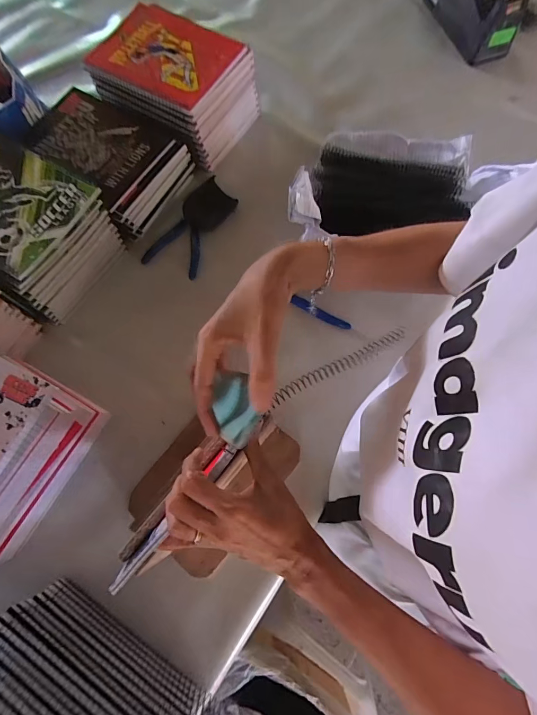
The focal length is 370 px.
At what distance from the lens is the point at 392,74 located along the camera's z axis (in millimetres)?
643

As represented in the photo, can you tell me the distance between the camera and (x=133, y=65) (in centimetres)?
52.4

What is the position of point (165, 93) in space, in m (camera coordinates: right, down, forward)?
(-0.141, -0.362, 0.507)

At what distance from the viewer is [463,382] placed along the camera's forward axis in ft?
0.795

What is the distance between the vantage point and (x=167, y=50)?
20.87 inches

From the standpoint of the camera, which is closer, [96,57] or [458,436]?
[458,436]

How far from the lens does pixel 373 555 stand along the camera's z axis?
353 millimetres

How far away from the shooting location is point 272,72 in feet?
2.117

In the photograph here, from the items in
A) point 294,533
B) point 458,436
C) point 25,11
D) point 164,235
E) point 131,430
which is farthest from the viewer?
point 25,11

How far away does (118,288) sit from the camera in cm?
54.1

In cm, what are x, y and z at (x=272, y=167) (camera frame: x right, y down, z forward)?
(0.6, -32.6, 63.3)

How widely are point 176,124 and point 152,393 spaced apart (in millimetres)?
386

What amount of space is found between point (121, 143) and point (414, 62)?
1.729 feet

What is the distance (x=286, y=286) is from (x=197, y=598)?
37.0 cm

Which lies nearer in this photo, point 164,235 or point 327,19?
point 164,235

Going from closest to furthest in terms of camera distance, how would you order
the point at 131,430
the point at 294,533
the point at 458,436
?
1. the point at 458,436
2. the point at 294,533
3. the point at 131,430

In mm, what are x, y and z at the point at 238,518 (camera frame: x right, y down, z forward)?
(-24, 130, 298)

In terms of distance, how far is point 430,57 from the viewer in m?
0.649

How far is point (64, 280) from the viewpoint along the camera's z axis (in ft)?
1.626

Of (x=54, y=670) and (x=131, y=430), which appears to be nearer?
(x=54, y=670)

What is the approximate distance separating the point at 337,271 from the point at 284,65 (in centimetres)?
54.7

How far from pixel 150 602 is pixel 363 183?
2.107 feet

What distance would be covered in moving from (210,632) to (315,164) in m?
0.658
